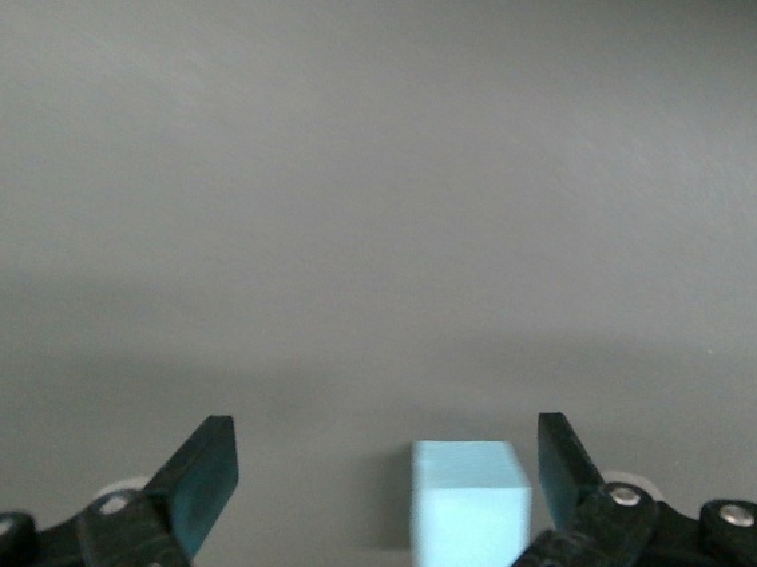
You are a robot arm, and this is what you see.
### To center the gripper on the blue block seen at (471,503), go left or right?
Right for the blue block seen at (471,503).

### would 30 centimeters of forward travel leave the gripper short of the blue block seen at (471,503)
nope

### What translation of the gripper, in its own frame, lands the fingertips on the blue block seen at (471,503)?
You'd move 3.8 centimeters to the right, 8.9 centimeters down and 11.7 centimeters forward.

